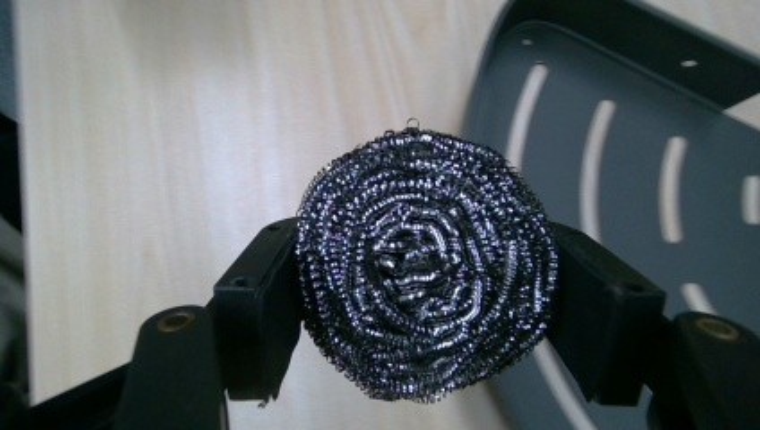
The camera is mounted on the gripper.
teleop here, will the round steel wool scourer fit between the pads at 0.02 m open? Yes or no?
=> No.
